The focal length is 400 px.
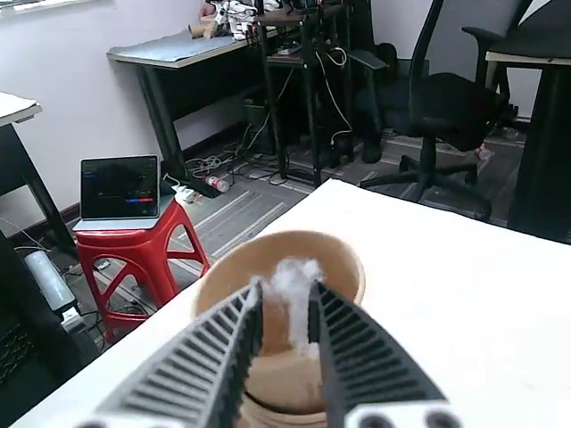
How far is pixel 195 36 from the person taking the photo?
6.589 ft

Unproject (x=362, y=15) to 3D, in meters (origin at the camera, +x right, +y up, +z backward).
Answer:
(0.373, 0.969, -1.967)

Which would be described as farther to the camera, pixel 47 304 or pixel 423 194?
pixel 423 194

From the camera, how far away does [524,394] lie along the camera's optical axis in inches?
13.07

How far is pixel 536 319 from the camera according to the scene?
0.390 m

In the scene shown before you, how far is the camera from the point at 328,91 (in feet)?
6.443

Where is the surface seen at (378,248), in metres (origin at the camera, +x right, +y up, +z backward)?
(0.117, -0.042, -0.507)

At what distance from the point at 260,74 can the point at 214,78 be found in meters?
0.330

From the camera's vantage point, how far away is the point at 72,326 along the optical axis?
63.1cm

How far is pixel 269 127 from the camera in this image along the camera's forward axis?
2203 mm

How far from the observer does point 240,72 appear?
2.260 m

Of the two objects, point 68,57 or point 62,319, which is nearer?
point 62,319

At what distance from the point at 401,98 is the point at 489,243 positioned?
1.283 metres

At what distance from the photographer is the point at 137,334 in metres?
0.440

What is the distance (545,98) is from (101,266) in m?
1.663

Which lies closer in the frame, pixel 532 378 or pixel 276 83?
pixel 532 378

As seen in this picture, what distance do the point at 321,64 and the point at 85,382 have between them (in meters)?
1.692

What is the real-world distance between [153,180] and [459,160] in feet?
5.221

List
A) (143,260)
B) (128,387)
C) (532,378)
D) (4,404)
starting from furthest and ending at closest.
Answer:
(143,260) > (4,404) > (532,378) > (128,387)

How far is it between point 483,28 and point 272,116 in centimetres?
93.4

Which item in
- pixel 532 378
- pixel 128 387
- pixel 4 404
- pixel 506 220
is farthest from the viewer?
pixel 506 220

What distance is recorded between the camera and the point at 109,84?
194.5 centimetres

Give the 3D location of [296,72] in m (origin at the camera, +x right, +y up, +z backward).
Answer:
(0.056, 0.744, -2.110)
